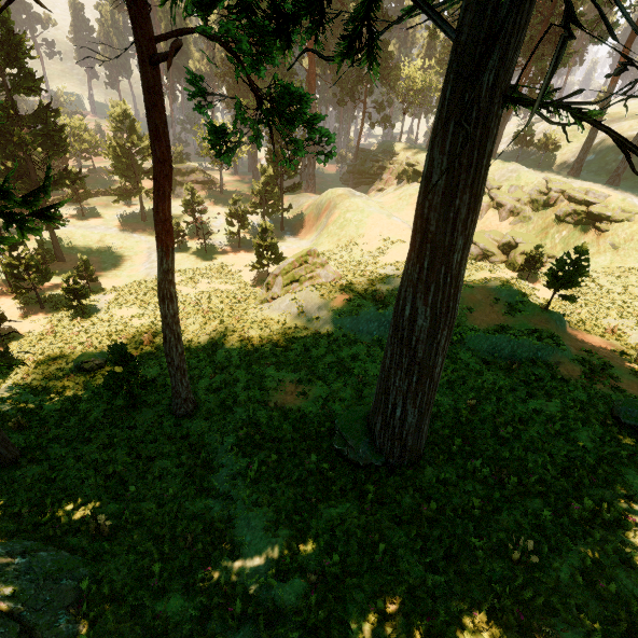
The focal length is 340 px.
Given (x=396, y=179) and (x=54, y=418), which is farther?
(x=396, y=179)

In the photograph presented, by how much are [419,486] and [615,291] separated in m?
28.0

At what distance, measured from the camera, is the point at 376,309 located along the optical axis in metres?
20.3

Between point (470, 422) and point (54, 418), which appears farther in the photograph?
point (54, 418)

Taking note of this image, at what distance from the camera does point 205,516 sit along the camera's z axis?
10.4 meters

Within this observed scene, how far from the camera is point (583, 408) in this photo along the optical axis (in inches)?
494

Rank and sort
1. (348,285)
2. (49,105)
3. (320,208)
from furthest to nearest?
(320,208) → (49,105) → (348,285)

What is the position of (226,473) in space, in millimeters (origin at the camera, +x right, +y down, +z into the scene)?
(-3158, 5304, 11656)

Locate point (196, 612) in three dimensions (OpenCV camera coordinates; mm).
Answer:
(-2819, 6770, 7759)

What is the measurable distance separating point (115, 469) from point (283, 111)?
13530 mm

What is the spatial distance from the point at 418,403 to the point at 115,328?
22.3 metres

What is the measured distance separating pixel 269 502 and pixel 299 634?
11.7 ft

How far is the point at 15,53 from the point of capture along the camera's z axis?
2659 centimetres

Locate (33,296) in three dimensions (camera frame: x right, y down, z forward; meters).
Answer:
(-25.33, -1.94, 30.37)

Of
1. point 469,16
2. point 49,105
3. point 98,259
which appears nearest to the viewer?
point 469,16

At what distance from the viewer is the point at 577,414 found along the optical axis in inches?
490

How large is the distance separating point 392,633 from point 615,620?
4416 mm

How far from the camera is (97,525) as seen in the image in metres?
9.79

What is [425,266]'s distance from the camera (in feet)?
27.3

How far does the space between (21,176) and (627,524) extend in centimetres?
4631

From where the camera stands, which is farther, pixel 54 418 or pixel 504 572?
pixel 54 418

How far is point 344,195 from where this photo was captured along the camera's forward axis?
43.6m

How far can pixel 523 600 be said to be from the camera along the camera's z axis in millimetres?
7300
